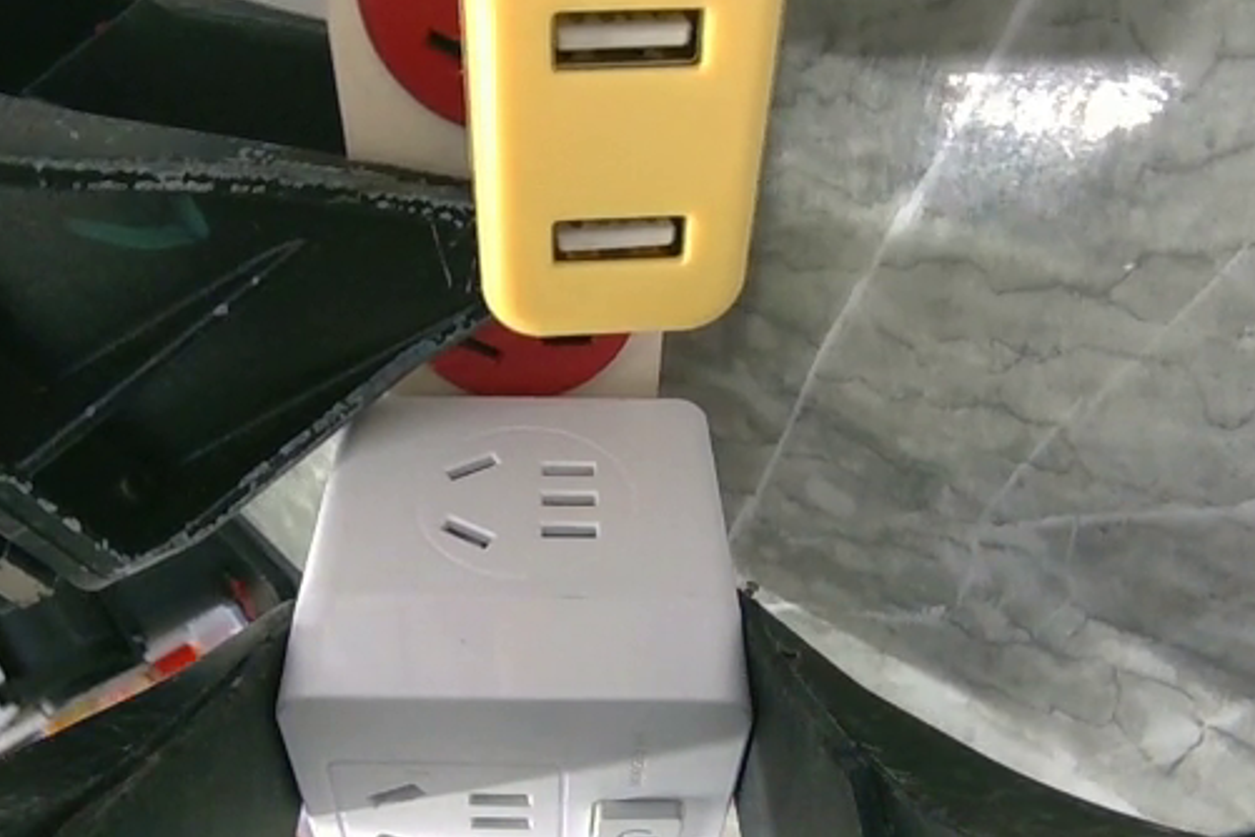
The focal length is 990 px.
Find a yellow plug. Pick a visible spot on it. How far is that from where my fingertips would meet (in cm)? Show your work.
Where the fingertips would meet: pixel (520, 618), depth ≈ 14.9 cm
Yellow plug: pixel (622, 18), depth ≈ 9.0 cm
Forward = object depth - fingertip depth = 9.0 - 14.9 = -5.9 cm
Right of the fingertips ≈ 1.1 cm
Down from the fingertips ≈ -6.2 cm
Distance = √(forward² + right² + down²) = √((-5.9)² + 1.1² + (-6.2)²) = 8.6 cm
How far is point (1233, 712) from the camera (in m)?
0.13
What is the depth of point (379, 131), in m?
0.13
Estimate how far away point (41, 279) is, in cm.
12.6
